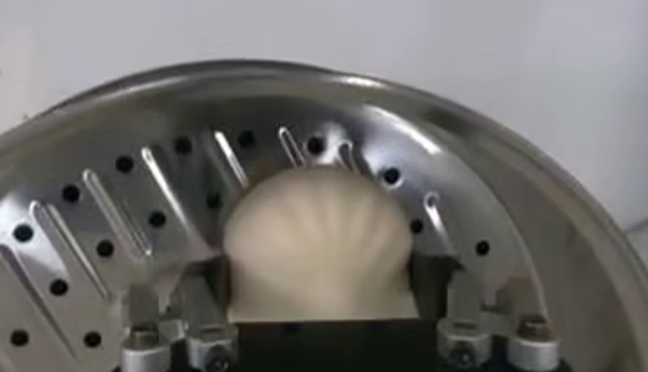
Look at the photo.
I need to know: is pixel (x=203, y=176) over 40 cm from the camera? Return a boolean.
false
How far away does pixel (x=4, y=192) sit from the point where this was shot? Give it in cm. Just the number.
21.7
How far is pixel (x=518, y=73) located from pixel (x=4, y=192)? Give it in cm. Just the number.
33.5
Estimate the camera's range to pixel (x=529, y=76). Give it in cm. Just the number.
42.0
